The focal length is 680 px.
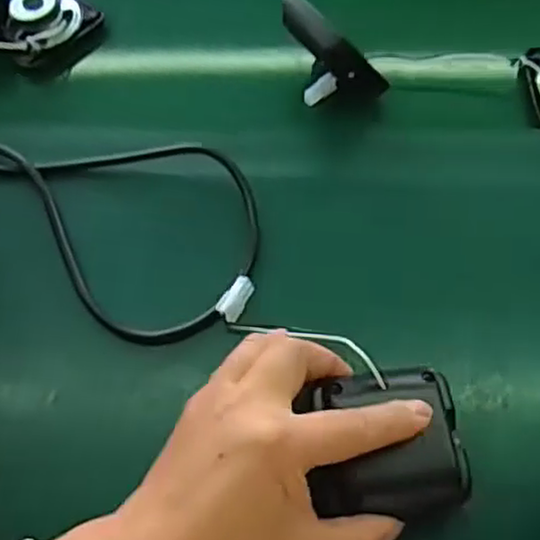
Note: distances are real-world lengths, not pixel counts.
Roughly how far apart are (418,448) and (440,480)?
0.017 metres

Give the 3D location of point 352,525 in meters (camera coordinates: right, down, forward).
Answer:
(0.035, 0.107, 0.286)

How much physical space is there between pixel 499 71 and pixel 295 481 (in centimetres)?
34.1

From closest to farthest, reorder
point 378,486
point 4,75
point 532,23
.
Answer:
point 378,486 < point 4,75 < point 532,23

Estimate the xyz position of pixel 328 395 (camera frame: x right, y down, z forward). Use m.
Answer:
(0.028, 0.058, 0.316)

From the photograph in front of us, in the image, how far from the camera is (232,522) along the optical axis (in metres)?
0.260

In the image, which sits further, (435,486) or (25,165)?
(25,165)

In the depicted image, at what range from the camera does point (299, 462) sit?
0.875 ft

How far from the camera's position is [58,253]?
0.403 meters

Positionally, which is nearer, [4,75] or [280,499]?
[280,499]

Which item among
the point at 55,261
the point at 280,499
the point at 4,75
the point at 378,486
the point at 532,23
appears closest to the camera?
the point at 280,499

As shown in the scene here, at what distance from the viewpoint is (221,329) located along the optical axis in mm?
379

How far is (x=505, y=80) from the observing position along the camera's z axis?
472 millimetres

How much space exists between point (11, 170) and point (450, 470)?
310 millimetres

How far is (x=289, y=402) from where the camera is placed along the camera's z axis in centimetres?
29.5

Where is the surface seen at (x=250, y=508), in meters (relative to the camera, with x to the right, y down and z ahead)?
(-0.007, 0.089, 0.259)

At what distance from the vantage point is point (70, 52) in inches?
19.90

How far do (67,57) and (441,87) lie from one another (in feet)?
0.906

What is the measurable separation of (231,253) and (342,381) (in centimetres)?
12.2

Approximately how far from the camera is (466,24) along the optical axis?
101.4 centimetres

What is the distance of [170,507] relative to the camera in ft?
0.865

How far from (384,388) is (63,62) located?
1.145 ft

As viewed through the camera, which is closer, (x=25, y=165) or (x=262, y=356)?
(x=262, y=356)
